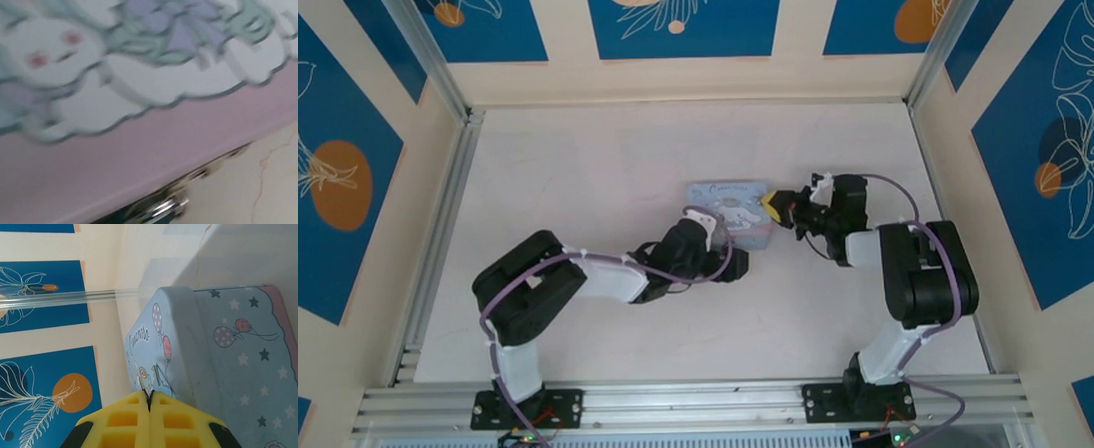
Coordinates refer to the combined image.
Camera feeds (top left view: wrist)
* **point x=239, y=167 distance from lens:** 15.4 centimeters
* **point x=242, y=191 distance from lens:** 15.0 centimeters
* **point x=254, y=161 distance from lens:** 15.9 centimeters
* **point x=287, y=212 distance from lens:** 15.4 centimeters
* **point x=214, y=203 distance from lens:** 14.2 centimeters
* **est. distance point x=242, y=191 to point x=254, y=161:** 1.7 centimeters
